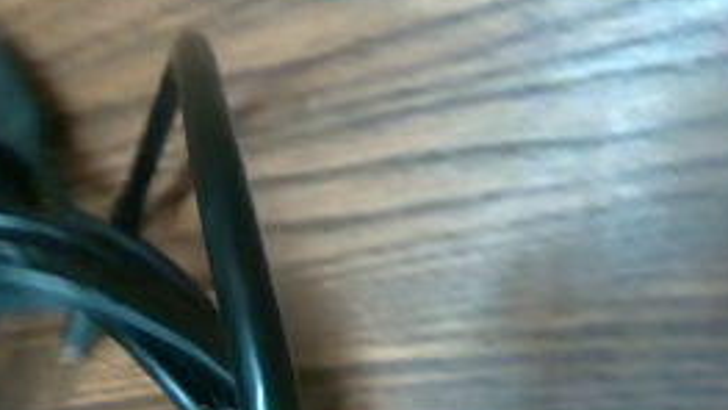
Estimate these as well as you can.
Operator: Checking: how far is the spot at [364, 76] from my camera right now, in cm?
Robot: 17.3 centimeters.
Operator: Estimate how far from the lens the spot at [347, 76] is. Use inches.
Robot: Roughly 6.9 inches from the viewpoint.
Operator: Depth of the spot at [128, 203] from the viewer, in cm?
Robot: I'd estimate 19.4 centimeters.
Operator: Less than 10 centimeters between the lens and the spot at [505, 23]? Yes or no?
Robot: No.
